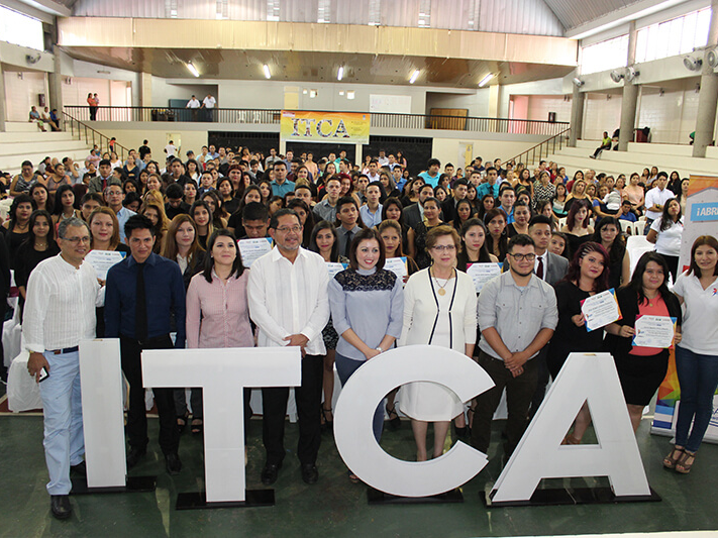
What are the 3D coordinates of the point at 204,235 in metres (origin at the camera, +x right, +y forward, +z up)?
(-1.43, 5.22, 0.31)

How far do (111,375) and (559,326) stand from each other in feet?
9.95

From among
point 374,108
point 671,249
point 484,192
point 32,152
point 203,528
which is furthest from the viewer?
point 374,108

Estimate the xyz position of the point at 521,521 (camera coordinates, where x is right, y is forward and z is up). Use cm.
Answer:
(102, 348, -158)

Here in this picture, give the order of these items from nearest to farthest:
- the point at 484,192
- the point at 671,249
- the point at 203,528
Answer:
the point at 203,528
the point at 671,249
the point at 484,192

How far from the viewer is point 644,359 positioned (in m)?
3.92

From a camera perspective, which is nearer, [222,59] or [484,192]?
[484,192]

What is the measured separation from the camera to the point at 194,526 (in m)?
3.37

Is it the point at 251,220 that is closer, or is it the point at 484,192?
the point at 251,220

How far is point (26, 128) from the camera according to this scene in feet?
70.1

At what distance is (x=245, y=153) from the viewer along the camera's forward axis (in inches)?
643

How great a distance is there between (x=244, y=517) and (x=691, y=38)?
2072 centimetres

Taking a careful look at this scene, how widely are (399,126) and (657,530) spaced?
23.9m

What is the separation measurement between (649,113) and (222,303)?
23.9m

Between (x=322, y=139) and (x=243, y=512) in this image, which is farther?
(x=322, y=139)

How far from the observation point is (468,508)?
142 inches

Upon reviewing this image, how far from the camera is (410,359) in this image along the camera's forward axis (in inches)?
135

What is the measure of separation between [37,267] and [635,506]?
4.09 metres

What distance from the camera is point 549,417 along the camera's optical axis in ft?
11.6

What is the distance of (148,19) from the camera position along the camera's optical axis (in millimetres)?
22702

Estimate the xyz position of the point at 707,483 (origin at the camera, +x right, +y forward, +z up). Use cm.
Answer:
(251, 395, -155)

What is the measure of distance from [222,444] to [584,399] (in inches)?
91.1

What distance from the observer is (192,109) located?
25.2 meters
